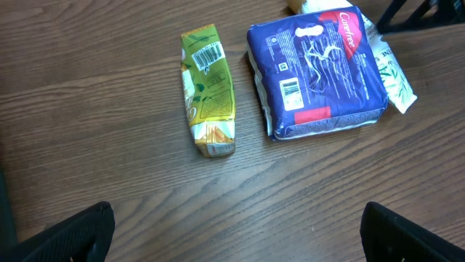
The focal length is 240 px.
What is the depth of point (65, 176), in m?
0.258
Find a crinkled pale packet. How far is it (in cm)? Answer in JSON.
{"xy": [401, 95], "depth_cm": 26.7}
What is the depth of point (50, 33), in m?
0.309
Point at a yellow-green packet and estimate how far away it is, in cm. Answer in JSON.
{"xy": [207, 80], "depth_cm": 25.0}
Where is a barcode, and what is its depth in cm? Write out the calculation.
Position in the image: (211, 54)
Endpoints: (195, 63), (222, 47)
Size in pixels = sqrt((222 - 195)**2 + (63 - 47)**2) = 31 px
Real size ~ 3.3 cm
Distance from the camera = focal length * real size / size in pixels = 240 * 3.3 / 31 = 25.5 cm
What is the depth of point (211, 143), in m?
0.220
